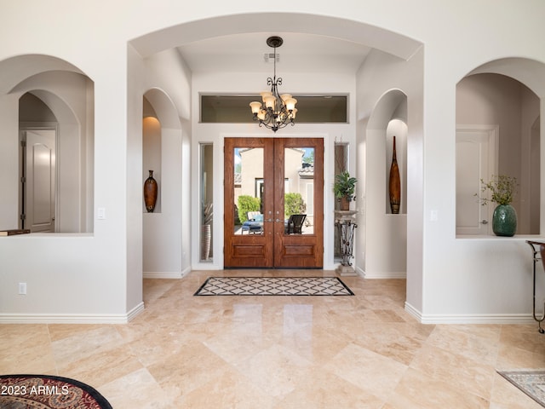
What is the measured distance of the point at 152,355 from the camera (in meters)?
2.43

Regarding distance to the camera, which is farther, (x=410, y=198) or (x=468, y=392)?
(x=410, y=198)

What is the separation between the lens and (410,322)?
124 inches

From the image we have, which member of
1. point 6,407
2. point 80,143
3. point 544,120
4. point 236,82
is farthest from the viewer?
point 236,82

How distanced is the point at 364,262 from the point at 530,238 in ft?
7.54

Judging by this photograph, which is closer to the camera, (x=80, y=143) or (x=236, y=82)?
(x=80, y=143)

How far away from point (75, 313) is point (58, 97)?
2830 mm

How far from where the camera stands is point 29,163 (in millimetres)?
4672

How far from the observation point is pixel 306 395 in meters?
1.93

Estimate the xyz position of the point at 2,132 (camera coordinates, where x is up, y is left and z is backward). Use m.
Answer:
(0.83, 3.09, -3.41)

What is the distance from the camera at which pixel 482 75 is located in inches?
185

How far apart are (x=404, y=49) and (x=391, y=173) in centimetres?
224

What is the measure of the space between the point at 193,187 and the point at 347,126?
3043 millimetres

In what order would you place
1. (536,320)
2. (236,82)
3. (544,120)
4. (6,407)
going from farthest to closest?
(236,82), (544,120), (536,320), (6,407)

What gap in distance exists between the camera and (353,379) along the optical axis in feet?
6.93

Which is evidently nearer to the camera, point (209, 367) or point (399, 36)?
point (209, 367)

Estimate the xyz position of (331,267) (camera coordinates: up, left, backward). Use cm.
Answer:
(-117, -111, -556)

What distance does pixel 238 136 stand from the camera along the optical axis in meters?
5.47

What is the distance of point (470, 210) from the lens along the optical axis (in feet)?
16.1

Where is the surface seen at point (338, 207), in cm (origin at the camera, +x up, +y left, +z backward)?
(-6, -123, -553)

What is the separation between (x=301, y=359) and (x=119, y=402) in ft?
4.25

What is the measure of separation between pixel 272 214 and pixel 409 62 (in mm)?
3188

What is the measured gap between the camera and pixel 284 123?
16.0 ft
